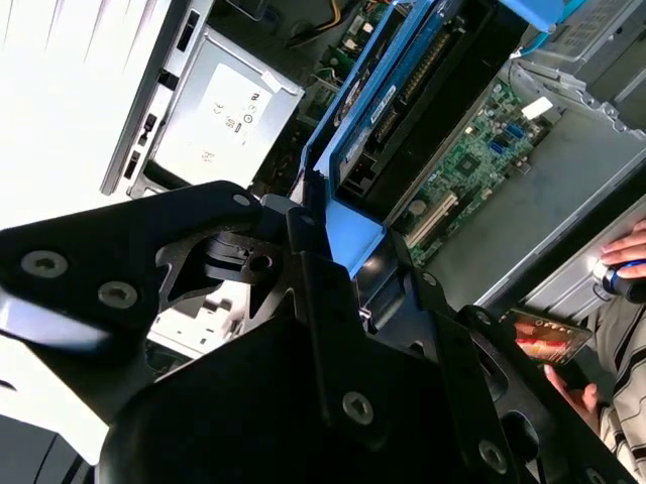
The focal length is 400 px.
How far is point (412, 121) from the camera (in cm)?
13.0
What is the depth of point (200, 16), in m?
0.259
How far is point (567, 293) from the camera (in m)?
0.568
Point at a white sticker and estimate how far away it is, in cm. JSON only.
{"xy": [234, 103], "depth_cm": 29.6}
